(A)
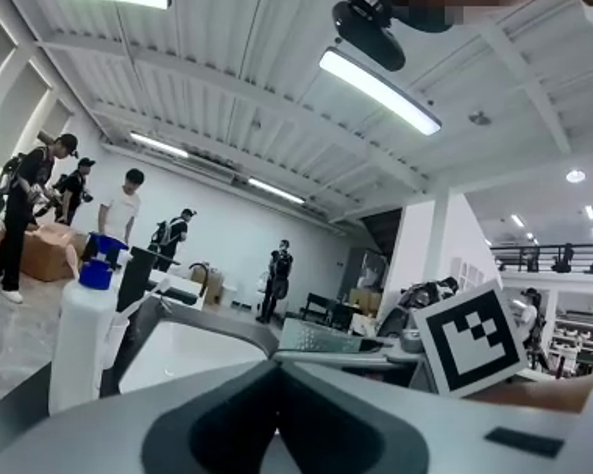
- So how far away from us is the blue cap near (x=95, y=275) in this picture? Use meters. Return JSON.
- {"result_m": 0.17}
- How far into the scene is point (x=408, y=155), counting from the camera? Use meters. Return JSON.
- {"result_m": 2.90}
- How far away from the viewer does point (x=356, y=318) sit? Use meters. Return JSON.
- {"result_m": 3.00}
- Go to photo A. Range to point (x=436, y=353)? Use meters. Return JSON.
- {"result_m": 0.14}
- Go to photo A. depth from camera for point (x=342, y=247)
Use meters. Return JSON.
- {"result_m": 5.08}
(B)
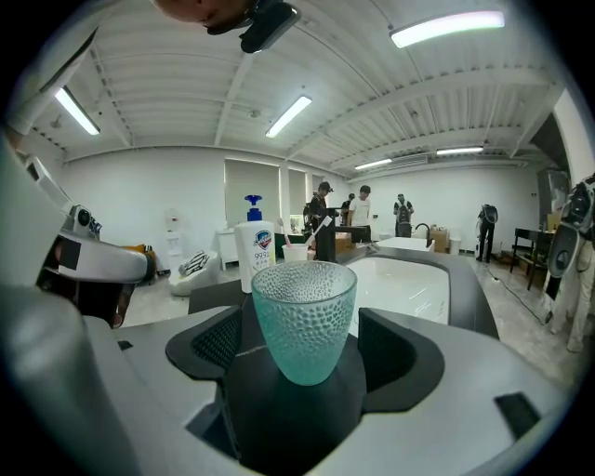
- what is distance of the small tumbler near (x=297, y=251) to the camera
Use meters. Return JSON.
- {"result_m": 0.34}
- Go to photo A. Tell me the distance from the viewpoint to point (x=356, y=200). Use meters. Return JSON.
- {"result_m": 4.58}
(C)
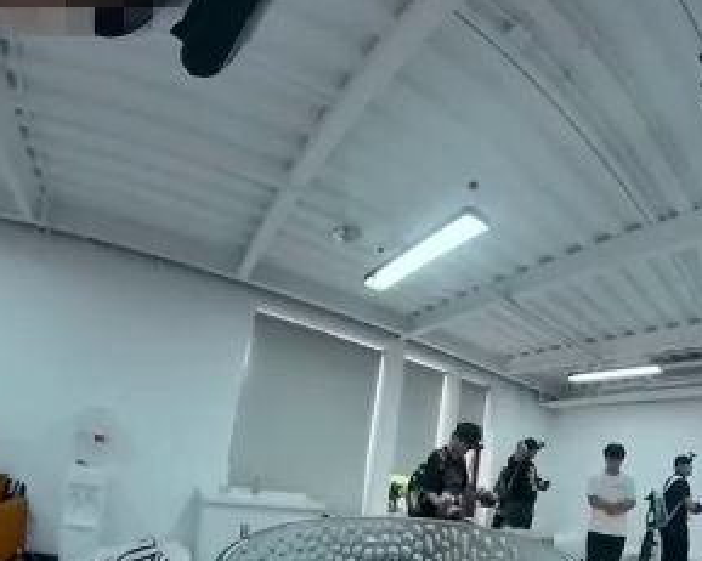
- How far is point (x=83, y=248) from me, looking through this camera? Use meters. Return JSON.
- {"result_m": 3.15}
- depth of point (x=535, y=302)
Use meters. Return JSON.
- {"result_m": 3.31}
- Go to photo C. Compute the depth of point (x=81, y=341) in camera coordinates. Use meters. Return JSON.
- {"result_m": 2.87}
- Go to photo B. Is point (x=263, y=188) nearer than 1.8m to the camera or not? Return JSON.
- {"result": false}
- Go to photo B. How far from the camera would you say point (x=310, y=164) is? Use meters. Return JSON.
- {"result_m": 4.02}
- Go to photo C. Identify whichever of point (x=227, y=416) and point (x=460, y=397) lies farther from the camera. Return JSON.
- {"result": "point (x=460, y=397)"}
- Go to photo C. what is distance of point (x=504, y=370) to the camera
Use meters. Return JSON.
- {"result_m": 4.58}
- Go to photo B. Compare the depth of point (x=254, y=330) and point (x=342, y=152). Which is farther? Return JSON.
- {"result": "point (x=342, y=152)"}
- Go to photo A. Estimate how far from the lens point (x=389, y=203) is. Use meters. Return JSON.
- {"result_m": 3.75}
